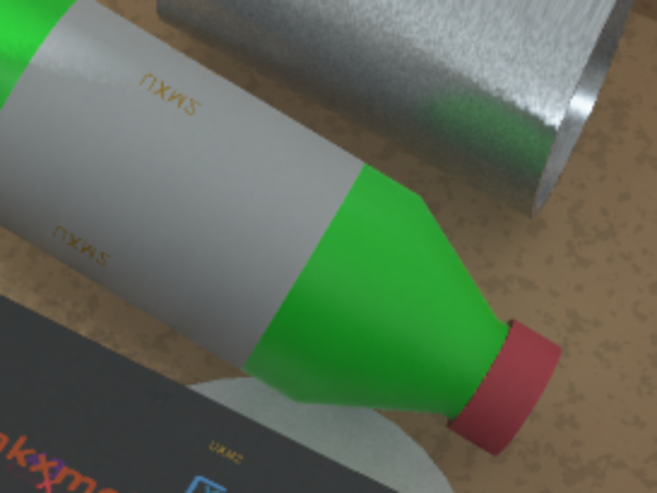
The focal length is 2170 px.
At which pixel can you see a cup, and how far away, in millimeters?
(403,18), 524 millimeters

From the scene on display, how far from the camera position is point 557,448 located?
53.1cm

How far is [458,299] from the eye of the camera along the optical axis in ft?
1.629

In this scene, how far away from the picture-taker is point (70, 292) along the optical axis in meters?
0.545

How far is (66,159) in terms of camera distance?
482 mm

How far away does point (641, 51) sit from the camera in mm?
597

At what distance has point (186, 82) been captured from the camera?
1.615ft

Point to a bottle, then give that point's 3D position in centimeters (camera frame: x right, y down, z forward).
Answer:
[220, 215], at (-2.4, -0.7, 48.2)
